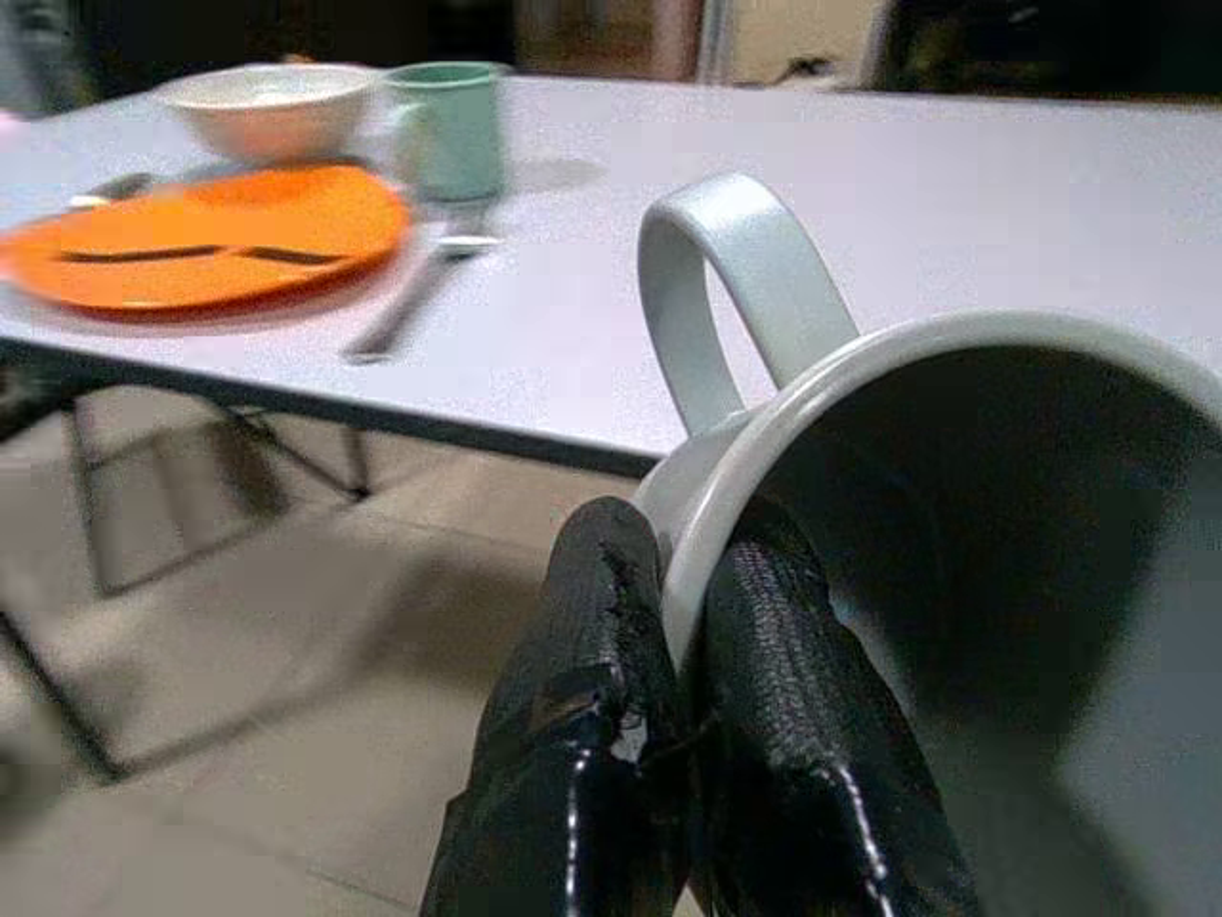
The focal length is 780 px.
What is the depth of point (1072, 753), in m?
0.12
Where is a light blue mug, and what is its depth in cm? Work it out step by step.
Pixel: (447, 115)
Edge pixels: (395, 131), (502, 129)
Size in the image = sqrt((502 - 395)**2 + (131 - 129)**2) = 107 px
Real size ~ 6.7 cm
Depth = focal length * real size / size in the image = 780 * 6.7 / 107 = 48.8 cm
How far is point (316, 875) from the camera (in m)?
0.84
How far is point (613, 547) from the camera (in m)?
0.07
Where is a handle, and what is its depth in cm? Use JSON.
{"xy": [722, 220], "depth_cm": 9.9}
